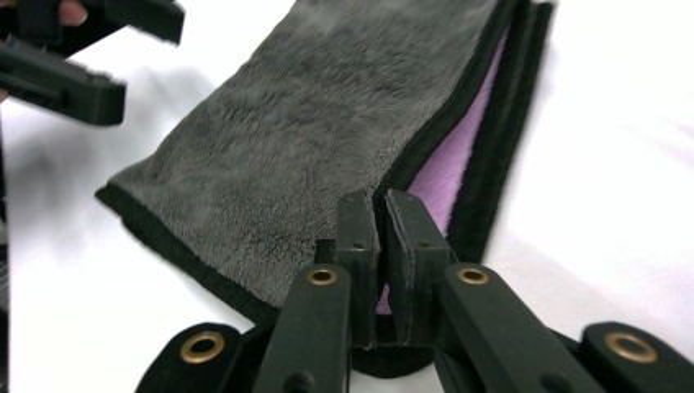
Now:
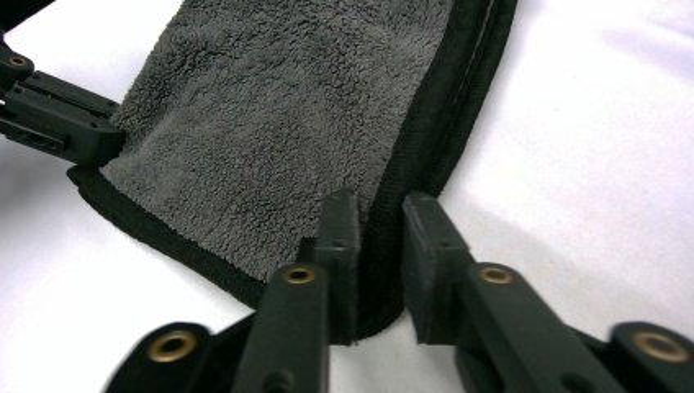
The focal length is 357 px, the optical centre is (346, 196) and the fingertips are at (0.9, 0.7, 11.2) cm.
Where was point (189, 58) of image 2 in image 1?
[230, 113]
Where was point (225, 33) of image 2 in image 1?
[263, 93]
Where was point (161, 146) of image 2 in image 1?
[195, 185]
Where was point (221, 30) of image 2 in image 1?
[261, 90]
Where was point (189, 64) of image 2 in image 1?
[228, 118]
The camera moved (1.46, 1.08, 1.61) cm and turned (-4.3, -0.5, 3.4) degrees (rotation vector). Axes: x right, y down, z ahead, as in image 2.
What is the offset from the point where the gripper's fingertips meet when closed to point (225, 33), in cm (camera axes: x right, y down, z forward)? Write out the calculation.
In image 1: (263, 93)
Lens distortion: small
Without the rotation = (263, 93) rotated by (4.3, 0.5, -3.4) degrees = (257, 69)
Shift in y = 69 - 33 = 36 px
Pixels from centre = 69 - 196 = -127 px
Depth = (focal length * move down - pixels from centre * move ahead) / shift = (357 * 1.08 - (-127) * 1.61) / 36 = (385.56 - (-204.47)) / 36 = 590.03 / 36 = 16.4 cm
Right of the camera = (x - centre x) * depth / focal length = (225 - 346) * 16.4 / 357 = -5.6 cm
Down from the camera = (y - centre y) * depth / focal length = (33 - 196) * 16.4 / 357 = -7.5 cm
From the fingertips = (right, down, depth) - fingertips = (-5.6, -7.5, 16.4) - (0.9, 0.7, 11.2) = (-6.5, -8.2, 5.2) cm
If I closed now, would that point be between the fingertips? no
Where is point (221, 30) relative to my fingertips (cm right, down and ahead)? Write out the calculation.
In image 1: (261, 90)
Lens distortion: small
Without the rotation = (261, 90) rotated by (4.3, 0.5, -3.4) degrees = (255, 66)
Shift in y = 66 - 30 = 36 px
Pixels from centre = 66 - 196 = -130 px
Depth = (focal length * move down - pixels from centre * move ahead) / shift = (357 * 1.08 - (-130) * 1.61) / 36 = (385.56 - (-209.3)) / 36 = 594.86 / 36 = 16.5 cm
Right of the camera = (x - centre x) * depth / focal length = (221 - 346) * 16.5 / 357 = -5.8 cm
Down from the camera = (y - centre y) * depth / focal length = (30 - 196) * 16.5 / 357 = -7.7 cm
From the fingertips = (right, down, depth) - fingertips = (-5.8, -7.7, 16.5) - (0.9, 0.7, 11.2) = (-6.7, -8.4, 5.3) cm
If I closed now, would that point be between the fingertips? no
